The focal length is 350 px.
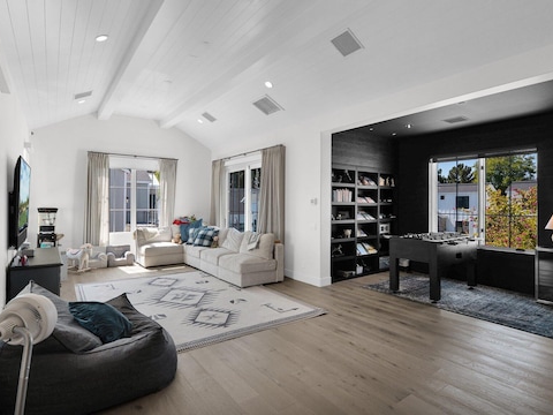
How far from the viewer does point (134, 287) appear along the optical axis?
208 inches

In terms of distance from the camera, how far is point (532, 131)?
4.90m

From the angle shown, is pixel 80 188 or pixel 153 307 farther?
pixel 80 188

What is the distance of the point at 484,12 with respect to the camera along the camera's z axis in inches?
111

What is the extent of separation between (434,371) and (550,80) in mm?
2901

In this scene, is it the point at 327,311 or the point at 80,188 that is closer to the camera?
the point at 327,311

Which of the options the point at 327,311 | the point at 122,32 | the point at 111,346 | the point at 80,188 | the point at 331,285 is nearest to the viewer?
the point at 111,346

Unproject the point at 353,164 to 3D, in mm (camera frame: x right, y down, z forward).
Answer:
(1366, -767, 6101)

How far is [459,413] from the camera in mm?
2103

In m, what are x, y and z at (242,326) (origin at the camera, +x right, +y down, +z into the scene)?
(-0.35, 1.24, 3.61)

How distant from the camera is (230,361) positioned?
2.86 m

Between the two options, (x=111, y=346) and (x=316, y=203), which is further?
(x=316, y=203)

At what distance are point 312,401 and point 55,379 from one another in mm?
1559

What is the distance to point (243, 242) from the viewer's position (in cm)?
627

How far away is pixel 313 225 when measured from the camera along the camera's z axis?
550cm

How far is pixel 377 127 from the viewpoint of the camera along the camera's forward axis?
571 cm

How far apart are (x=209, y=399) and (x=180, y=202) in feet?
20.9

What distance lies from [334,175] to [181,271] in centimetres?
334

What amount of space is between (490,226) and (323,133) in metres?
3.11

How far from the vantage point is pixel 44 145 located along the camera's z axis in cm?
679

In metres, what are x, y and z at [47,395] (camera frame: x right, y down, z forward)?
(-1.31, 1.08, 2.03)

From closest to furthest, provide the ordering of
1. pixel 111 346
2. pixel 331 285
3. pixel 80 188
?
1. pixel 111 346
2. pixel 331 285
3. pixel 80 188

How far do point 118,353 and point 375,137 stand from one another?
220 inches
